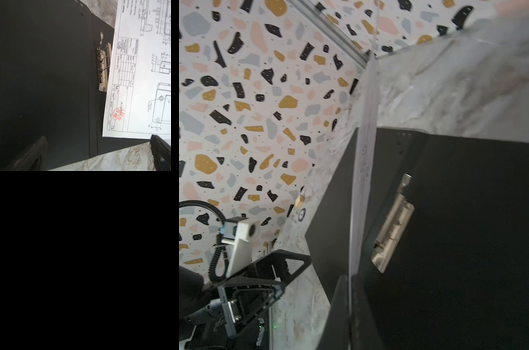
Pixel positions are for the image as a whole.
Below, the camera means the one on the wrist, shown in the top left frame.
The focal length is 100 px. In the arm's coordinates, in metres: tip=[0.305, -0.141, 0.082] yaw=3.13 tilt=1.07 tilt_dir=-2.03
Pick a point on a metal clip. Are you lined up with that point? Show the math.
Metal clip: at (103, 66)
Spot straight below the gripper: (67, 141)
Offset right in the image ≈ 0.066 m
Offset up in the image ≈ 0.140 m
Image right, in the arm's axes = (cos(yaw), sin(yaw)) = (cos(3.13), sin(3.13)) = (-1.000, 0.012)
Image up, in the arm's axes = (-sin(yaw), cos(yaw)) = (-0.012, -1.000)
Move = offset right * image right + offset up * image up = 0.066 * (-1.000, 0.012) + 0.140 * (-0.012, -1.000) = (-0.068, -0.139) m
New position = tip + move = (0.305, -0.141) + (-0.068, -0.139) = (0.237, -0.280) m
Length of the move = sqrt((-0.068)^2 + (-0.139)^2) = 0.155 m
Lined up (within 0.02 m)? 0.155 >= 0.02, so no
